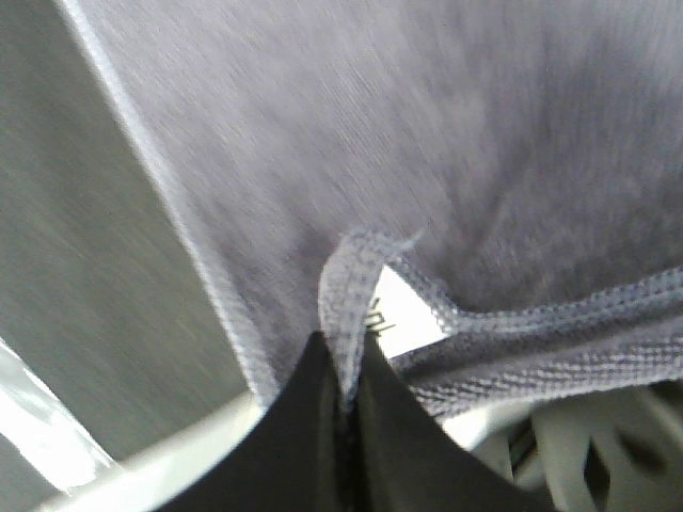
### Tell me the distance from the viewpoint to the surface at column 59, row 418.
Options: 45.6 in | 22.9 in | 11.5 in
11.5 in

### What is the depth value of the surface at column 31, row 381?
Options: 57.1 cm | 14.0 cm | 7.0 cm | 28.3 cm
28.3 cm

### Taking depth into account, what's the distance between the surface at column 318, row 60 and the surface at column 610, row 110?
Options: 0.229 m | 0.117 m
0.117 m

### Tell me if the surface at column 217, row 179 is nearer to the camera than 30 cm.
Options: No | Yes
Yes

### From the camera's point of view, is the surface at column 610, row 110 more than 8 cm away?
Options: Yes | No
Yes

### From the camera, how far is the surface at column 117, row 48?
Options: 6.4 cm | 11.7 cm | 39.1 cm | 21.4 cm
21.4 cm

